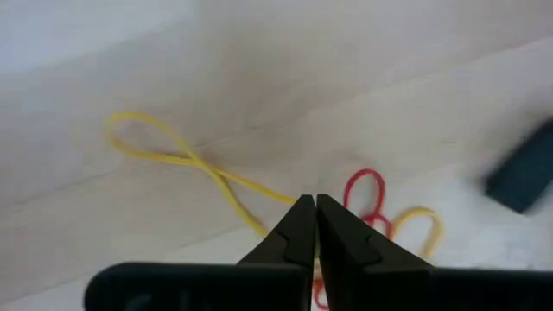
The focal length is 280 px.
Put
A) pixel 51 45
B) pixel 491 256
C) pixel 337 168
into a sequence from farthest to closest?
pixel 491 256, pixel 337 168, pixel 51 45

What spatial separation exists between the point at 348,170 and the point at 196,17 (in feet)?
0.305

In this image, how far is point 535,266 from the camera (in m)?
0.180

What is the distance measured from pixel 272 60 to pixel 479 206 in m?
0.140

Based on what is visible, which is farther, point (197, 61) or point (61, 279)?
point (61, 279)

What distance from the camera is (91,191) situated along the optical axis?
12.2 cm

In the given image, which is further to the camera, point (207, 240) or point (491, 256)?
point (491, 256)

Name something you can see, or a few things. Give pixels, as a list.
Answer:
- yellow band (208, 168)

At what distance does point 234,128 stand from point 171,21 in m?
0.047

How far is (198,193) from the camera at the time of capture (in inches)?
5.09

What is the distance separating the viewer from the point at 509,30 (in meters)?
0.123

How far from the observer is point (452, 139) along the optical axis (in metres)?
0.138

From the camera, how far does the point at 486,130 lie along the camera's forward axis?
13.9 centimetres

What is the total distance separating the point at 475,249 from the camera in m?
0.167

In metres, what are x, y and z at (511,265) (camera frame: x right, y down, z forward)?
(0.149, 0.068, 0.177)

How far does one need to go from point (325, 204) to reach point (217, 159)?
0.179 ft

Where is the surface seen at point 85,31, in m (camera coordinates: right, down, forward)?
(-0.070, -0.046, 0.101)

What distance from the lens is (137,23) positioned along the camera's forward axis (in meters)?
0.102
